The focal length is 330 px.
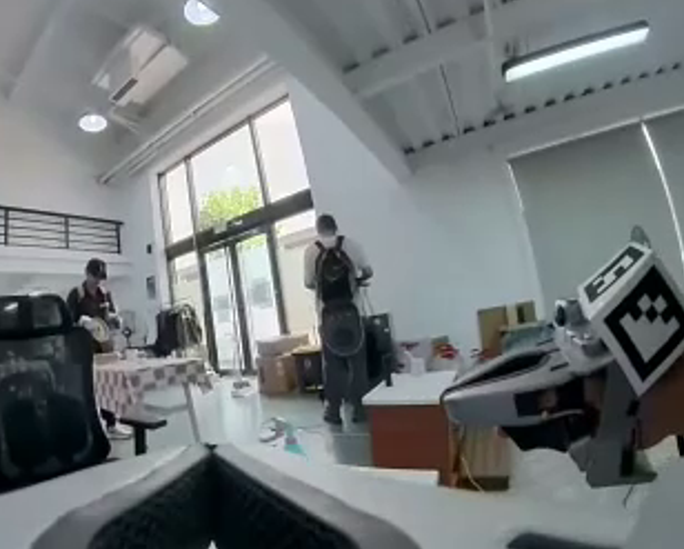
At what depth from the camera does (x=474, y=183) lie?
413.6 cm

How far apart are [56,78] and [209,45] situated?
2.904 m

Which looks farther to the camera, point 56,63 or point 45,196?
point 45,196

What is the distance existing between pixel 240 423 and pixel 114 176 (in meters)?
6.025

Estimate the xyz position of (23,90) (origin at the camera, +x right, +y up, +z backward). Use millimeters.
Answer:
(-5372, 3598, -3765)

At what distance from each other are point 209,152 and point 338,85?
4.591m

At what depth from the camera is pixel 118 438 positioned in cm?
240.3

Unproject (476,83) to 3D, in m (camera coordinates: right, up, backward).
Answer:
(1.330, 1.697, -3.029)

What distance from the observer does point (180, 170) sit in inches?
241.96

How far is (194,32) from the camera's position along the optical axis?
4.195 m

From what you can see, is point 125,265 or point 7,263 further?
point 125,265

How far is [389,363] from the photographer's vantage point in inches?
86.02

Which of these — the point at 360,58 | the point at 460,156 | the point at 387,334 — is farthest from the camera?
the point at 460,156

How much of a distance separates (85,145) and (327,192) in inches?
217.56

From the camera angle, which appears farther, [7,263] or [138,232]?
[138,232]

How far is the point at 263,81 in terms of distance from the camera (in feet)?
16.259

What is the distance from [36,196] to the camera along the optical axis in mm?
4509

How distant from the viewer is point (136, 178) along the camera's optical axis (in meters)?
6.121

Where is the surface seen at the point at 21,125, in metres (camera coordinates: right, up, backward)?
(-5.931, 3.152, -4.210)

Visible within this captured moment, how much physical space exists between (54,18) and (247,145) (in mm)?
3773

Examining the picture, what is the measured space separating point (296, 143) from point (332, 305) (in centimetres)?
325.3

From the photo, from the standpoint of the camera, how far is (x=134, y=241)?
605.3cm

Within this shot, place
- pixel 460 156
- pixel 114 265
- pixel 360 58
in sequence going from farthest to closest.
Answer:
pixel 114 265 > pixel 460 156 > pixel 360 58
